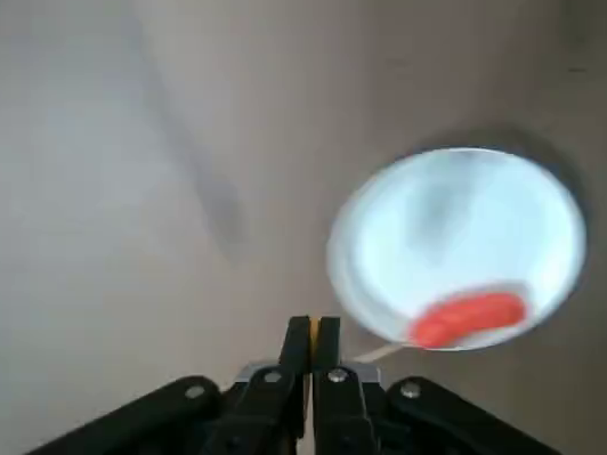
need width of the orange handle 3.0 cm
How long is the orange handle, as best you can tell? 9.6 cm
Give the 3D distance separating the white plate near x=450, y=221 and the orange handle near x=466, y=315. 7.9 cm
